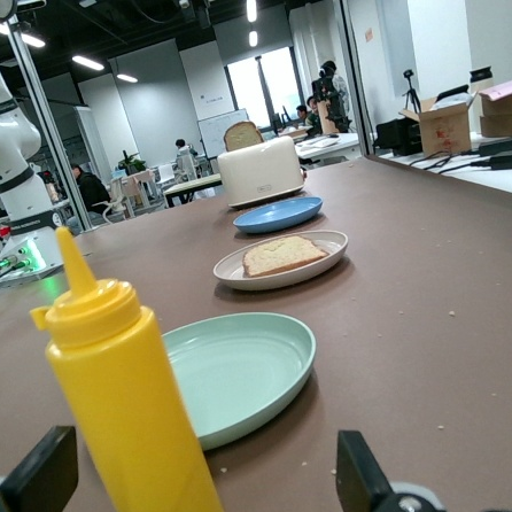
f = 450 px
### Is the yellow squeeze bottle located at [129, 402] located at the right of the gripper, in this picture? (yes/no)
no

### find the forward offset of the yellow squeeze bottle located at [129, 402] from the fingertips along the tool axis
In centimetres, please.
1.8cm

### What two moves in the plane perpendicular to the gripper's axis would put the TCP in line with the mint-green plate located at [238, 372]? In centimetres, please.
1.1cm to the right; 5.0cm down

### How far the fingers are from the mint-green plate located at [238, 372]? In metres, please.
0.230m

